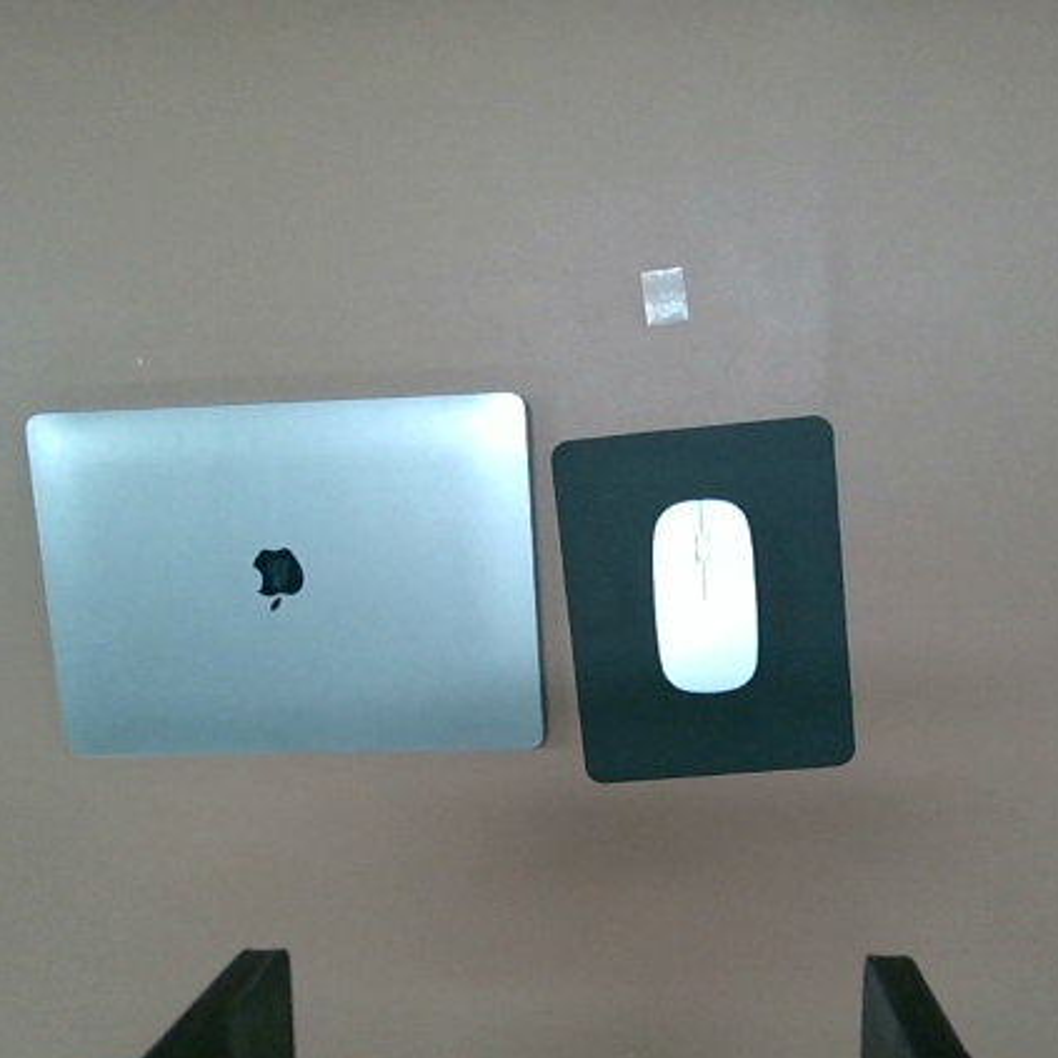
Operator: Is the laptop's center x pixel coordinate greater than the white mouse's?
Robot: no
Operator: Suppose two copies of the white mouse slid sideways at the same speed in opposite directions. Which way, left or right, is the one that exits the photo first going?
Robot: right
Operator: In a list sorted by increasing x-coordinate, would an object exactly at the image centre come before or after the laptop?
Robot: after
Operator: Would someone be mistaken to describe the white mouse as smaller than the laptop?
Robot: no
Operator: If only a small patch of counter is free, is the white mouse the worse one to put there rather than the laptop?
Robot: no
